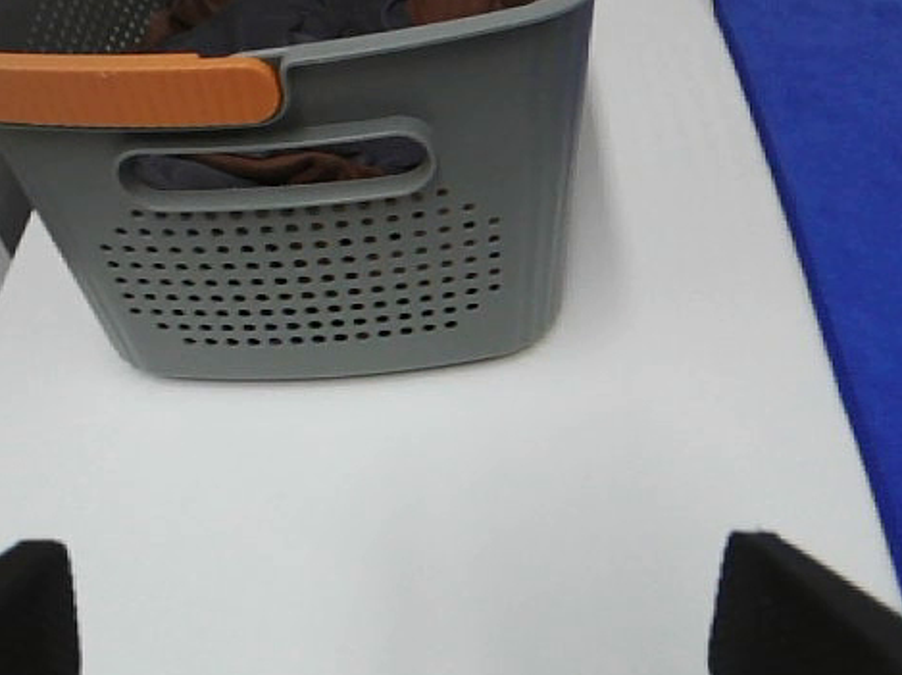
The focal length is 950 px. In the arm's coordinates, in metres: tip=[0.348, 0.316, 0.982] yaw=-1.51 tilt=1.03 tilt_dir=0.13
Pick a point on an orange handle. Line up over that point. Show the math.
Orange handle: at (91, 79)
Going straight down, the gripper lands: below the picture
Gap right in the picture: about -0.108 m
Gap up in the picture: about 0.220 m
Picture right, in the arm's axes = (cos(yaw), sin(yaw)) = (cos(-1.51), sin(-1.51)) = (0.061, -0.998)
Picture up, in the arm's axes = (-sin(yaw), cos(yaw)) = (0.998, 0.061)
Move = gap right * picture right + gap up * picture up = -0.108 * (0.061, -0.998) + 0.220 * (0.998, 0.061) = (0.213, 0.121) m
Target = tip + move = (0.348, 0.316) + (0.213, 0.121) = (0.561, 0.437) m
Distance to move = sqrt(0.213^2 + 0.121^2) = 0.245 m
Lined up to begin with (within 0.02 m)? 0.245 >= 0.02, so no
